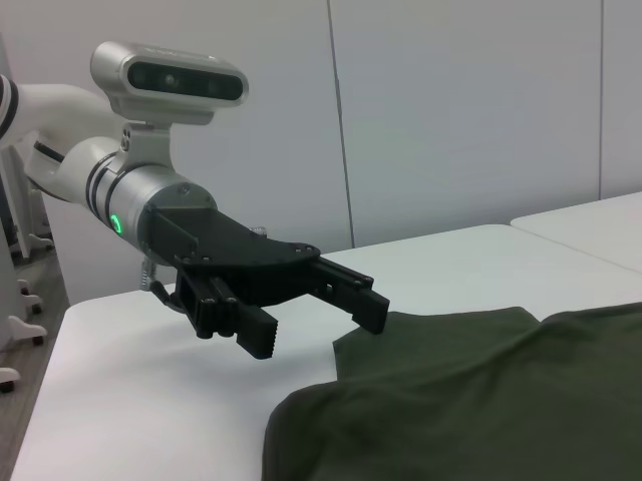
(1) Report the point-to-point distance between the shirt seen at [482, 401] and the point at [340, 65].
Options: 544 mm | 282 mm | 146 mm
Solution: 544 mm
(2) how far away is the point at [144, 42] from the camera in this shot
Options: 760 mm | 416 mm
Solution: 760 mm
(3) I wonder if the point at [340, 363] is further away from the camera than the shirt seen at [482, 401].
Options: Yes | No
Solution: Yes
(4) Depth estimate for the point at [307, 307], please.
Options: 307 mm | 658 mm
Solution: 658 mm
